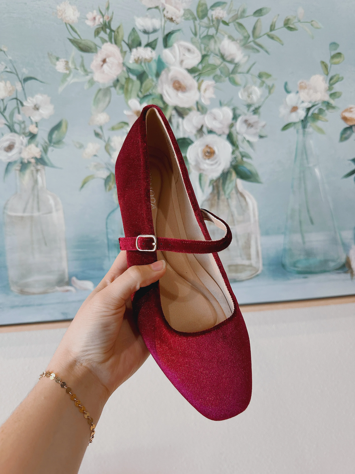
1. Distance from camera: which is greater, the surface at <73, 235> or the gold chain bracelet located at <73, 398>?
The surface at <73, 235> is farther.
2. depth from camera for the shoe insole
I'd estimate 32.7 cm.
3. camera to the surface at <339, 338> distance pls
Estimated at 45.1 cm.
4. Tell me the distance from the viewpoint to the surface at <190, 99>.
42.1 cm or so.
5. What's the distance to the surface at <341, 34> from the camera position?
It's about 43.4 cm away.
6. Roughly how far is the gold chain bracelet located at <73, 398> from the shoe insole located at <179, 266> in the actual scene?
They're about 13.5 cm apart.
